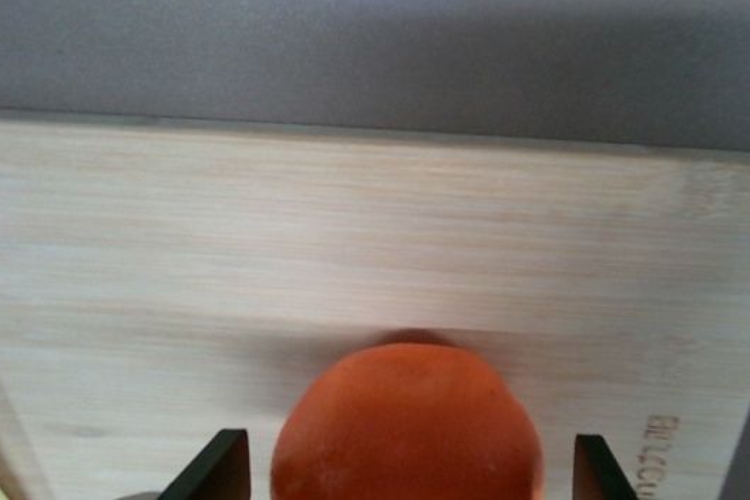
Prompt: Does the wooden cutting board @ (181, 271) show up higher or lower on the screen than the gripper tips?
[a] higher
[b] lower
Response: a

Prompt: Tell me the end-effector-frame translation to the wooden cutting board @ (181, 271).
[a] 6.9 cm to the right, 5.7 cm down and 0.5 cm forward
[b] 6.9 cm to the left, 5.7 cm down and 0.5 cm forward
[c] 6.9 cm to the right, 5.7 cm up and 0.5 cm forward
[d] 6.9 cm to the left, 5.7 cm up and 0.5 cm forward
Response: d

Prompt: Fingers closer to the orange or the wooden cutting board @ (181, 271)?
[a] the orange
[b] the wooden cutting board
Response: a

